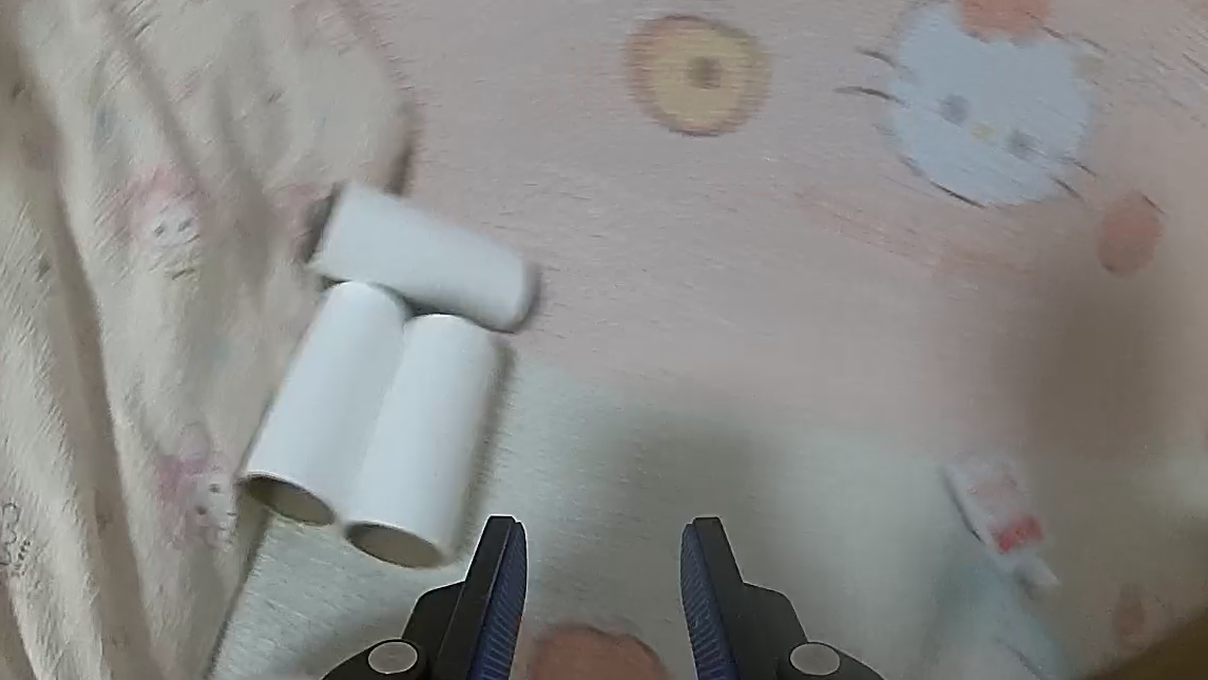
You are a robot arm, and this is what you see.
Should a rope on the white paper roll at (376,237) be pulled leftwards to centre it in the frame? -> no
Suppose the image is cut in two down the middle and only the right piece is saved. Is the white tube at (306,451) in the saved piece? -> no
Scanning this photo from top to bottom, which of the white tube or the white paper roll do you reach last? -> the white tube
